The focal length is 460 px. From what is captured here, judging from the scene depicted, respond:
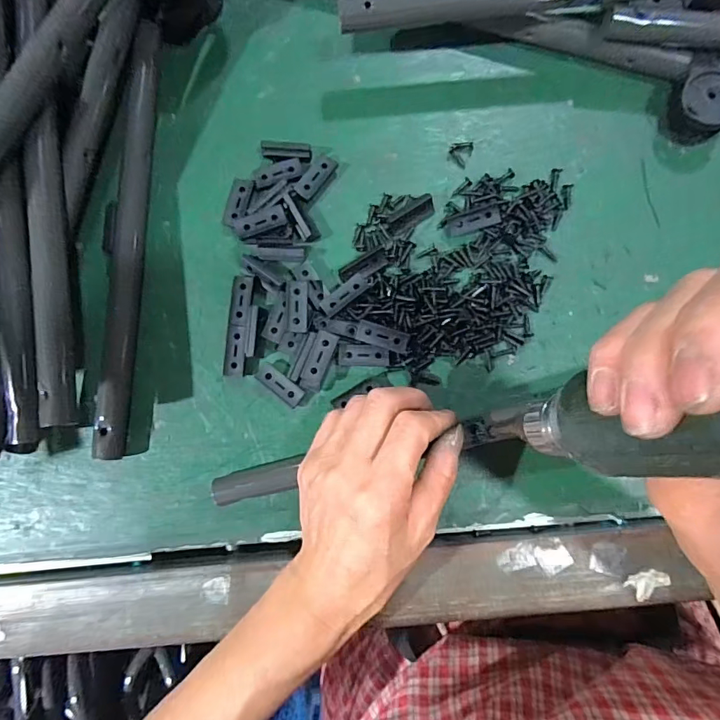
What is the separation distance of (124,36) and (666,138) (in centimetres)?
38.7

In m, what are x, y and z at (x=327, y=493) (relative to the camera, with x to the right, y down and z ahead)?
(-0.017, 0.070, 0.240)

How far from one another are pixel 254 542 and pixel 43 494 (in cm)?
15.0

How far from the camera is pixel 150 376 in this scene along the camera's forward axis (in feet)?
1.05

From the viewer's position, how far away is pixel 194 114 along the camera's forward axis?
0.34 m

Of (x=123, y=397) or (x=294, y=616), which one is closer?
(x=294, y=616)

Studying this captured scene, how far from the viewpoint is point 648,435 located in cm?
12.6

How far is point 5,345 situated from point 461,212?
30.7cm

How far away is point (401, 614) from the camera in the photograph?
28.8 cm

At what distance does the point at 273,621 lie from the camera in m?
0.25

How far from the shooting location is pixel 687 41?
310 millimetres

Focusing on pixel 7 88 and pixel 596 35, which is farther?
pixel 596 35

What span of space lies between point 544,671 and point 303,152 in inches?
14.47

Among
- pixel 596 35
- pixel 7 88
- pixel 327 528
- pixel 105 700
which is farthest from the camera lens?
pixel 105 700

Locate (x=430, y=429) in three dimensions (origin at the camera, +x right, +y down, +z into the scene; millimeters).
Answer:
(37, 37, 240)

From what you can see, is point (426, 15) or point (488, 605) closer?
point (488, 605)

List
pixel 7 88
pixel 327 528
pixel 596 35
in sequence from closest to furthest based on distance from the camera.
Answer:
pixel 327 528 < pixel 7 88 < pixel 596 35

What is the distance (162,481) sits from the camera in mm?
313

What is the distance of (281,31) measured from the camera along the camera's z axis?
34.3cm

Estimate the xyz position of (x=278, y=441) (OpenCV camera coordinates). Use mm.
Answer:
(-56, 56, 315)

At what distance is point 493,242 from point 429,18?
0.18 metres

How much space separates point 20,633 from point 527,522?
33.8 centimetres

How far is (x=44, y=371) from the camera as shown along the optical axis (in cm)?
26.6
